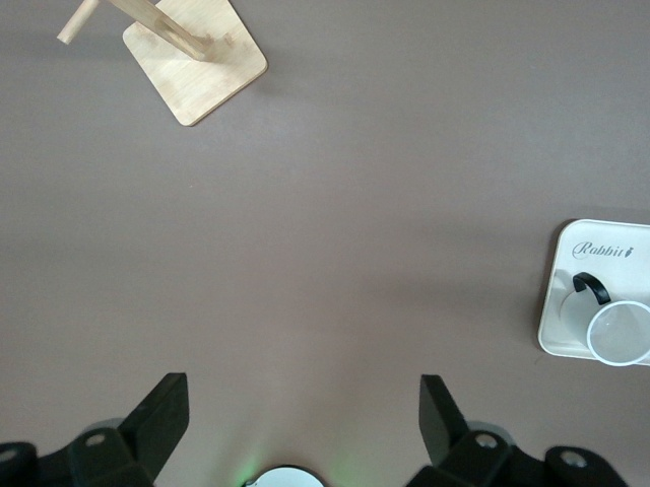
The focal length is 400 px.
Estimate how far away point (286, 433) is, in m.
0.695
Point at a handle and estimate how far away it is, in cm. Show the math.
Location: (583, 279)
Edge pixels: (573, 277), (609, 297)
Apparent size = sqrt((609 - 573)^2 + (297 - 277)^2) = 41 px
Physical size ≈ 5.5 cm
Distance = focal length * physical size / apparent size = 400 * 5.5 / 41 = 53.7 cm
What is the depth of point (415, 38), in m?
0.556
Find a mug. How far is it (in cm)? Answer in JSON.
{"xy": [612, 329], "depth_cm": 59.1}
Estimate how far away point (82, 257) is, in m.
0.655
